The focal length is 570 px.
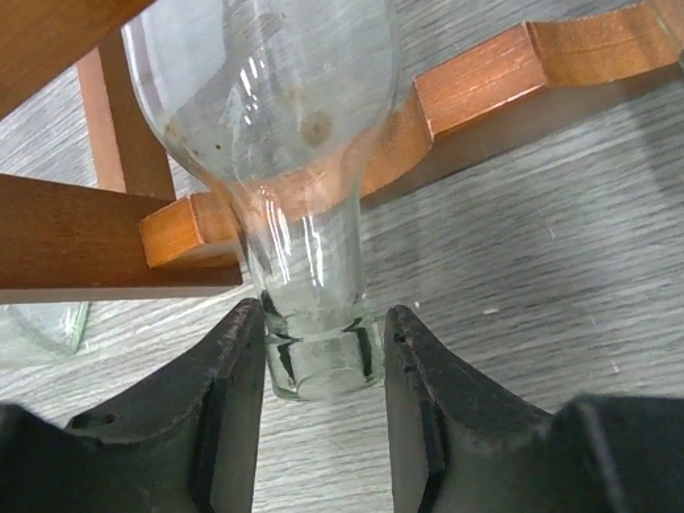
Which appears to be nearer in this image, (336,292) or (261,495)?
(336,292)

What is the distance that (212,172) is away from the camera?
12.1cm

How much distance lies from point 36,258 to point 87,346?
0.117m

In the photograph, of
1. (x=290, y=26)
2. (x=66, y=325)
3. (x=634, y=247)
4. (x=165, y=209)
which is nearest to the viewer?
(x=290, y=26)

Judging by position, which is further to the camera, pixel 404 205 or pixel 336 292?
pixel 404 205

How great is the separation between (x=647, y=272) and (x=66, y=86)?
24.3 cm

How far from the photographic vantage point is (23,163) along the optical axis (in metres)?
0.267

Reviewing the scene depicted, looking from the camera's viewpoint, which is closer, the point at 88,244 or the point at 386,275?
the point at 88,244

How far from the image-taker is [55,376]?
0.819 feet

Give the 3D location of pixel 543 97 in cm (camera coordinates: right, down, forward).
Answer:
(4.2, -3.3, 11.8)

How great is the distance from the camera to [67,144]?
250 mm

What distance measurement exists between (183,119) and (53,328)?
175 millimetres

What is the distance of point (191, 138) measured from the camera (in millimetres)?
118

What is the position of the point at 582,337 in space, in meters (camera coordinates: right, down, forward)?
(0.061, 0.021, 0.146)

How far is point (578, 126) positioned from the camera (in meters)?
0.148

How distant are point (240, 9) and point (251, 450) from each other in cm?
9.2

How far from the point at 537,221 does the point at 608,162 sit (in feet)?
0.074

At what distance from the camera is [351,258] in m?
0.135

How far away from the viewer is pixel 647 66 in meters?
0.120

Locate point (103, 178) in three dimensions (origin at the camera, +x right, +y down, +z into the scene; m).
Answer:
(-0.074, -0.024, 0.174)

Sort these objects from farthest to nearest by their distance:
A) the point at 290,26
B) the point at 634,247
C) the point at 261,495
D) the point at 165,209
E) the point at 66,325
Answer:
the point at 66,325 > the point at 261,495 > the point at 165,209 > the point at 634,247 > the point at 290,26

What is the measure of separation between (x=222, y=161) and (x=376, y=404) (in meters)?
0.092

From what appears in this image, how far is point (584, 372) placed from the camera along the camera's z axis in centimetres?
14.5
